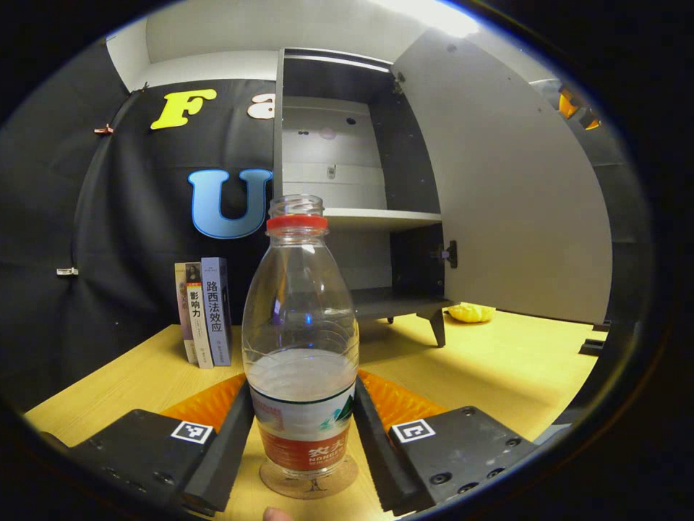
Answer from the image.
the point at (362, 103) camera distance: 744 millimeters
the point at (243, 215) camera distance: 737 millimeters
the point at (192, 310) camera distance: 347 millimeters
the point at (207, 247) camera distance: 678 millimeters
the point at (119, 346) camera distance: 501 millimeters
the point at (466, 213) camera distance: 401 millimeters
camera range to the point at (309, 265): 101 millimeters
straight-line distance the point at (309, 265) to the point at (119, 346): 1007 millimeters
